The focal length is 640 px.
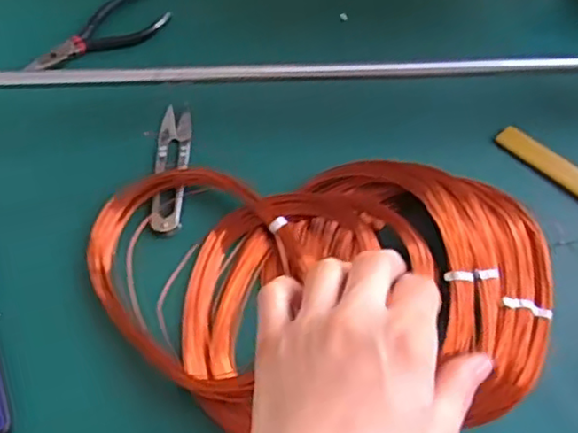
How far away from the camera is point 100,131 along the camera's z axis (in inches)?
17.49

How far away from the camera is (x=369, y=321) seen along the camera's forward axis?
0.252m

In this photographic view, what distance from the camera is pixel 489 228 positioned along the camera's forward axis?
1.321 feet

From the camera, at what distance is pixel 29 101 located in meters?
0.441

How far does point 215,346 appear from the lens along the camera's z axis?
14.83 inches

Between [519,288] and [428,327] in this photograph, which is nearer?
[428,327]

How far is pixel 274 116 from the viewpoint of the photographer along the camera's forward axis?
19.43 inches

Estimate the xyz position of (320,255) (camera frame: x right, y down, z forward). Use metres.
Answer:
(0.019, 0.024, 0.402)

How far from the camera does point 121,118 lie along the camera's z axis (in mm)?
447

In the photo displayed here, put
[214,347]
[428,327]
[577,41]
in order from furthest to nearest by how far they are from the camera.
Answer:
[577,41], [214,347], [428,327]

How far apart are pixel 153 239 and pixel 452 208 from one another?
0.189 m

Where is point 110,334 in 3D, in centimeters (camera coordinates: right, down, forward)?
(-11.0, 7.2, 38.7)

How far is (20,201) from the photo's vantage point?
0.423 meters

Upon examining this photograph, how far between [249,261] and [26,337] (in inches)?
5.79

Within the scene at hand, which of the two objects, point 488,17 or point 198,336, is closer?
point 198,336

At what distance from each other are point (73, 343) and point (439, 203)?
24.1cm

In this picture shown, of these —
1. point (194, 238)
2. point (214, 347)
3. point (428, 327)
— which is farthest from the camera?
point (194, 238)

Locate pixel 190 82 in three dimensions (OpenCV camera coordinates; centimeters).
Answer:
(-7.4, -10.0, 47.0)

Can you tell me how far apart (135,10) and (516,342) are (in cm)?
36.5

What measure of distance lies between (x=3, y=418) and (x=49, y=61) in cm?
25.5

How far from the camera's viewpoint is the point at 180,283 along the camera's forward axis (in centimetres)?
39.3

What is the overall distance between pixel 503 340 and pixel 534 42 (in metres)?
0.246

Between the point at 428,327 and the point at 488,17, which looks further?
the point at 488,17
